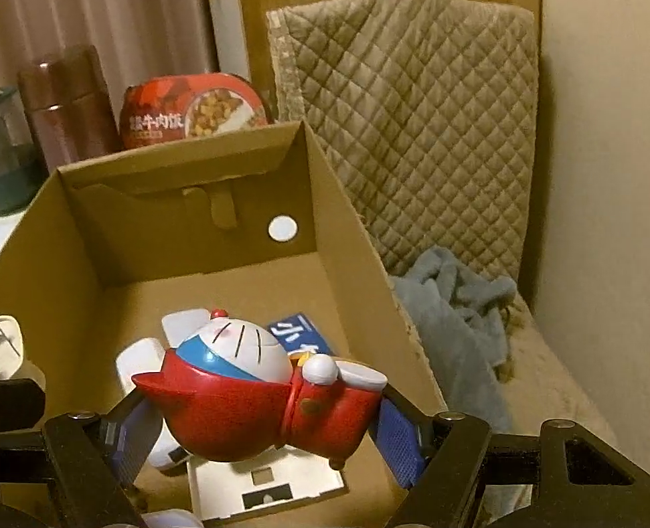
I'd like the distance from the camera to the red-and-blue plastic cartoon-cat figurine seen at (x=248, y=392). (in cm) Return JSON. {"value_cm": 12.0}
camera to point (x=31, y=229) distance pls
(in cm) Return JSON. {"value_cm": 30.9}
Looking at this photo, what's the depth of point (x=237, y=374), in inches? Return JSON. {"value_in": 4.8}
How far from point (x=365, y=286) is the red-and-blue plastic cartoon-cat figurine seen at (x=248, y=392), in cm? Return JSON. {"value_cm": 15.2}
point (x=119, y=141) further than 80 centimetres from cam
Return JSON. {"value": false}
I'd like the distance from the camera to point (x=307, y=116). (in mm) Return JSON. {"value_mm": 667}
